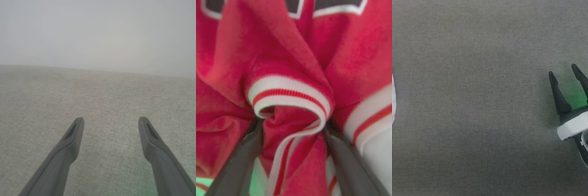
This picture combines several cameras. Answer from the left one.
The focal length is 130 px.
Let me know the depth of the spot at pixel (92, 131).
About 16.5 cm.
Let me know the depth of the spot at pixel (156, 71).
Roughly 44.5 cm from the viewpoint.
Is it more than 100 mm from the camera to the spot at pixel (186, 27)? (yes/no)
yes
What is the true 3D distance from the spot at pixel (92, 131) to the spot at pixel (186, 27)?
About 39.7 cm.
